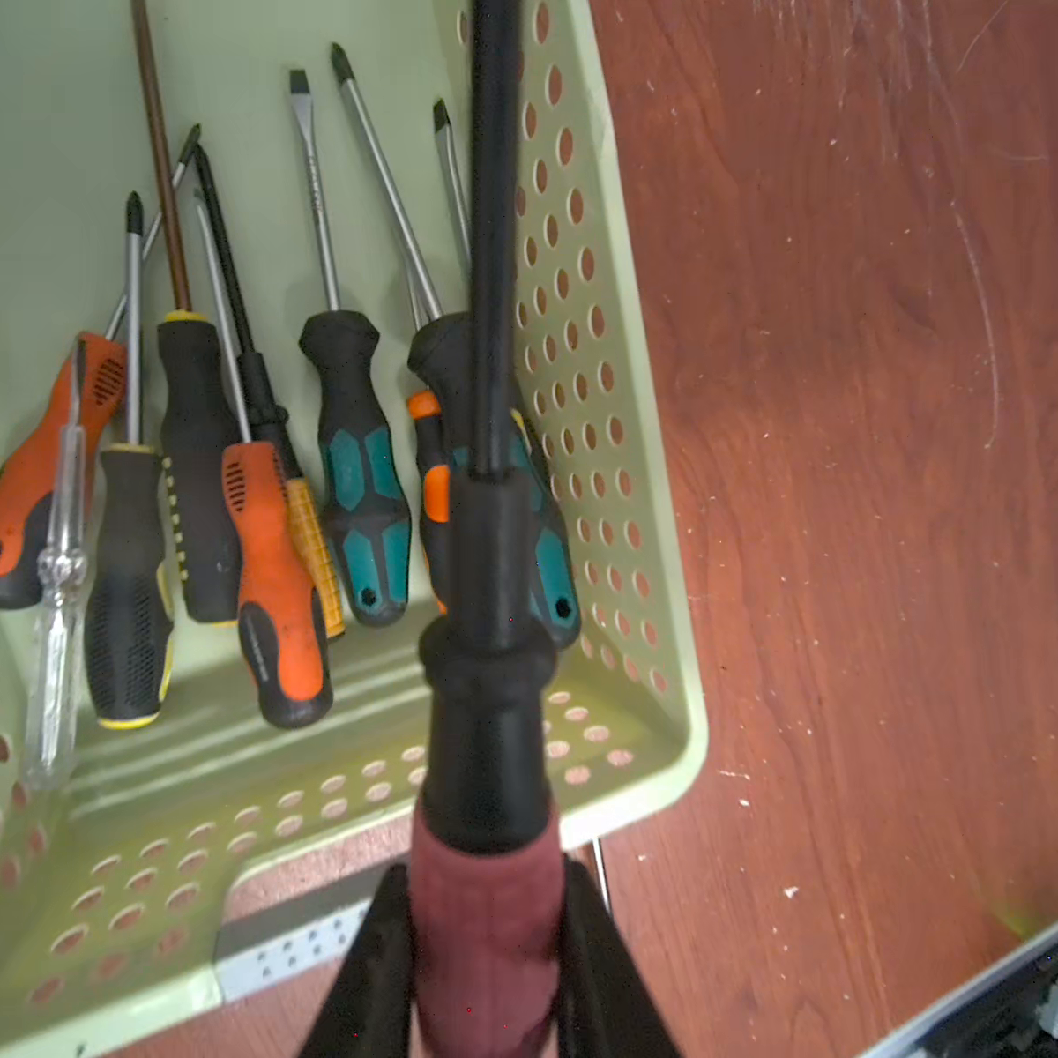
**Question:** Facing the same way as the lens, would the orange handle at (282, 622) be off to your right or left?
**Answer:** left

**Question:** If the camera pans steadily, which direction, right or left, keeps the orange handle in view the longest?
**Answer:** left

